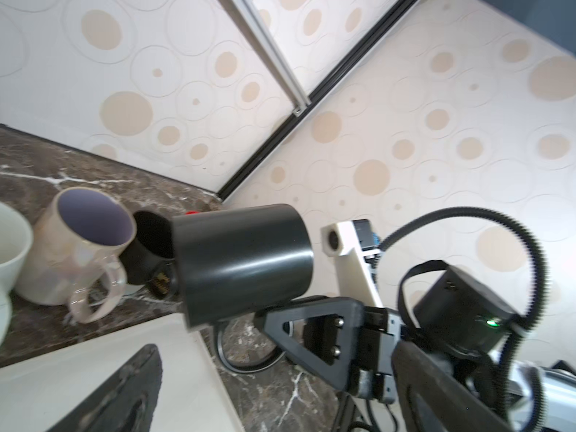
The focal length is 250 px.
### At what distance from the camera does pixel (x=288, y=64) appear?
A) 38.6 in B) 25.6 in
B

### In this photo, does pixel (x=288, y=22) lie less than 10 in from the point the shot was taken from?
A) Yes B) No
B

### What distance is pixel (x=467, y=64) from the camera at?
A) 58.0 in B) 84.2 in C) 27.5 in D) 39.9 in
C

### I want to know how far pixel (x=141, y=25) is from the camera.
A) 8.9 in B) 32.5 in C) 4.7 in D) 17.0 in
D

